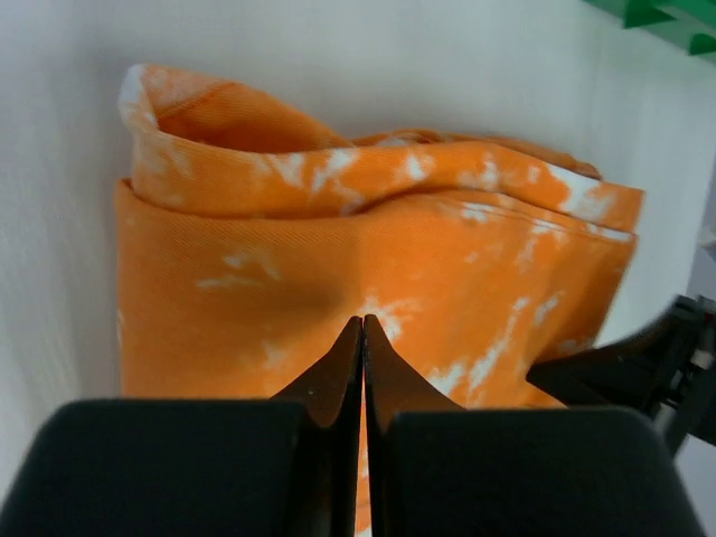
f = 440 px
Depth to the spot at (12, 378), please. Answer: Around 0.156 m.
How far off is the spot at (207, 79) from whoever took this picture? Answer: About 0.144 m.
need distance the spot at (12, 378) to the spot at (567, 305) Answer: Estimated: 0.316 m.
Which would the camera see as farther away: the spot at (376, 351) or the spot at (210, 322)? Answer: I'd go with the spot at (210, 322).
